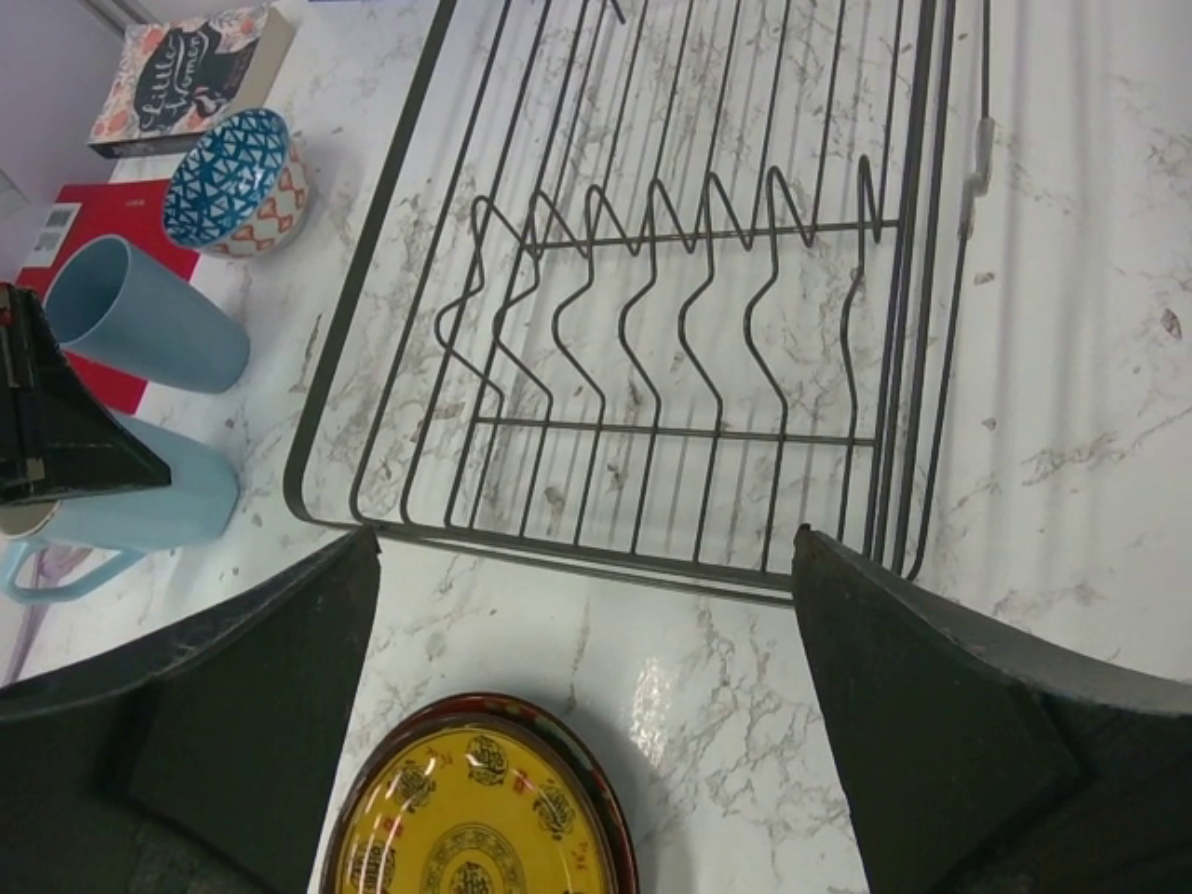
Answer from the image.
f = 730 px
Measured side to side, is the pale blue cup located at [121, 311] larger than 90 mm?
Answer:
no
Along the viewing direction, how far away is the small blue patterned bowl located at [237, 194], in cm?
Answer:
roughly 55.9 cm
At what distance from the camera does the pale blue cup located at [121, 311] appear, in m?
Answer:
roughly 0.427 m
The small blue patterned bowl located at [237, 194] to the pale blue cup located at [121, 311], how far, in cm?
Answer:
roughly 17.5 cm
